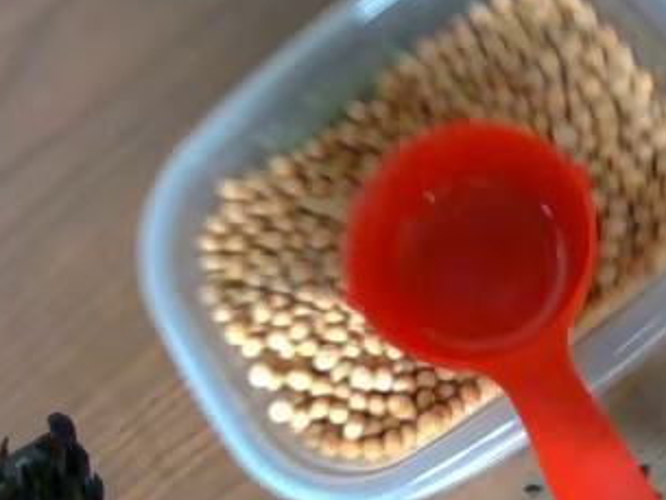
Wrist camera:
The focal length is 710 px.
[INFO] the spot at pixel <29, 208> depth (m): 0.319
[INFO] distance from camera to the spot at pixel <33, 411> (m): 0.301
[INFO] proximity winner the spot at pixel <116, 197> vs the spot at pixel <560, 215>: spot at pixel <560, 215>
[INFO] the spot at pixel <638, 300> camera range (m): 0.157
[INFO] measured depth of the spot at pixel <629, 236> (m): 0.188
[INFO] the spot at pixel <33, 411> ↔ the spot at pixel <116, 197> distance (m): 0.091
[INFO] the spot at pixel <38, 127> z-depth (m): 0.325
